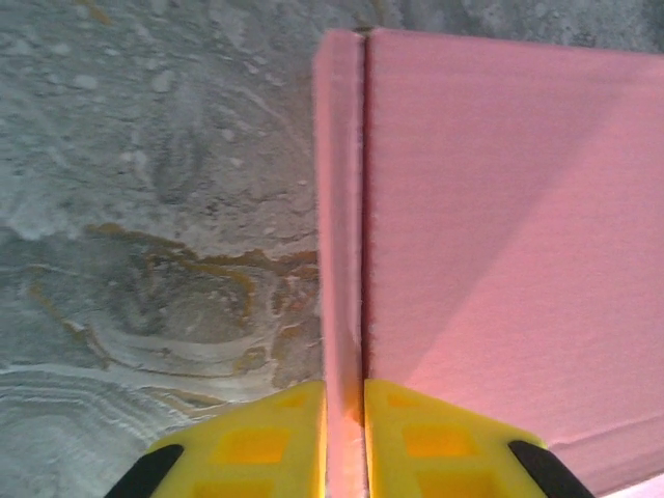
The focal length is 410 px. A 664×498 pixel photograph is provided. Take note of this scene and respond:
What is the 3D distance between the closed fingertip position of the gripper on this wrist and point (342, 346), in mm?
24

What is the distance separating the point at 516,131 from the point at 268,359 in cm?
9.8

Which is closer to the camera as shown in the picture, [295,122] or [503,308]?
[295,122]

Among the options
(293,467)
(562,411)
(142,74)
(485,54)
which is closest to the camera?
(293,467)

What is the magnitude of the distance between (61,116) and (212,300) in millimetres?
54

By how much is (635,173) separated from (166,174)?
149 millimetres

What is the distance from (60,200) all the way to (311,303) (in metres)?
0.066

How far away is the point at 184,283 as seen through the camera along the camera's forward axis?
10.3 cm

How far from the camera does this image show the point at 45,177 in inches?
3.53

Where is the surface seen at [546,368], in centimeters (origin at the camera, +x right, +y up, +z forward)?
(7.3, -4.2, 14.1)

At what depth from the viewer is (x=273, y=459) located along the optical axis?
0.067 m

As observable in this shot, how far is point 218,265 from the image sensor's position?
0.105 metres

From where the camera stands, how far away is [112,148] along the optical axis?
0.093 metres

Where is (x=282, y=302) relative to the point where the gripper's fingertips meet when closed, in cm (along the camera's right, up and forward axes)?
(-1.6, 2.0, 2.0)

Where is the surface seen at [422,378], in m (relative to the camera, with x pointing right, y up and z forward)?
(0.027, -0.040, 0.127)

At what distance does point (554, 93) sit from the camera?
0.400ft

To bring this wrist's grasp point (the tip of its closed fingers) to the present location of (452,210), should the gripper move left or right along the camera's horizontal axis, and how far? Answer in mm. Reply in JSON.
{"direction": "right", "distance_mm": 32}

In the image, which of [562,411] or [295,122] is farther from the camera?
[562,411]

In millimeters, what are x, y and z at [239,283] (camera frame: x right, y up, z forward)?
(-26, -9, 108)

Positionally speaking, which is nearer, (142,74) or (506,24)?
(142,74)

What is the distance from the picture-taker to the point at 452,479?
57 mm

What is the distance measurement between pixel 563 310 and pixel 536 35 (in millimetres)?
89

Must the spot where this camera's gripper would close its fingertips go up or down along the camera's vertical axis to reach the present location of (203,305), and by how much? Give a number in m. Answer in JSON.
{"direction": "up", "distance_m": 0.020}

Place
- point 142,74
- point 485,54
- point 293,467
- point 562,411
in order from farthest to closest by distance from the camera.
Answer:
point 562,411
point 485,54
point 142,74
point 293,467

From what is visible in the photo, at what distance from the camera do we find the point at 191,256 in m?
0.103

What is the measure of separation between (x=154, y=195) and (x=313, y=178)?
40mm

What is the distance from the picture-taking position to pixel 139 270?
0.326 feet
